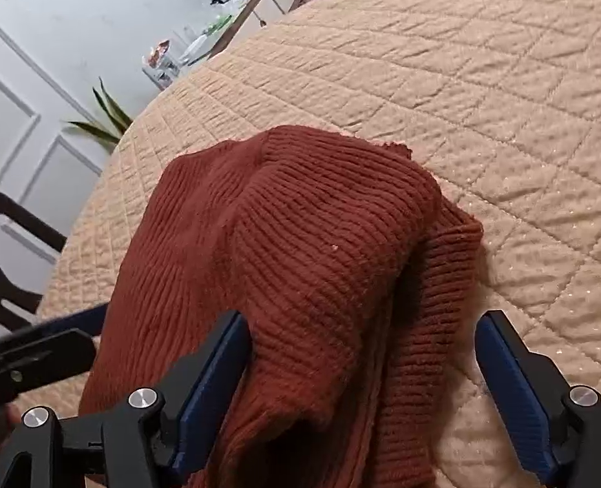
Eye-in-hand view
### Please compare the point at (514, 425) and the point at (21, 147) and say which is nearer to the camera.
The point at (514, 425)

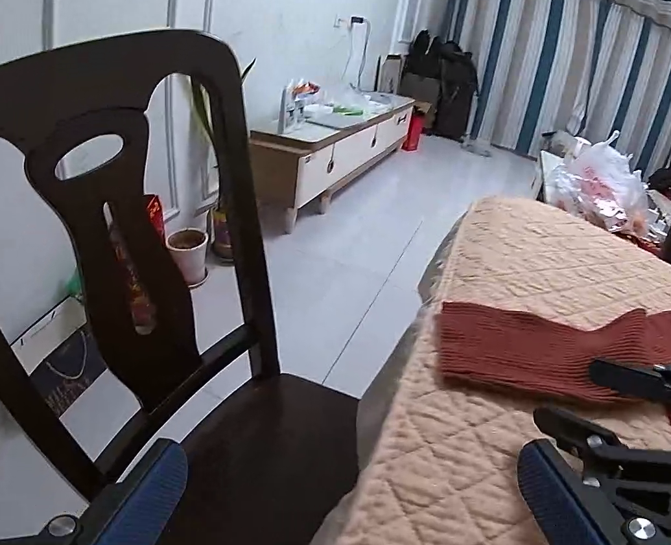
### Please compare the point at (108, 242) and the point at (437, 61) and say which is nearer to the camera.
The point at (108, 242)

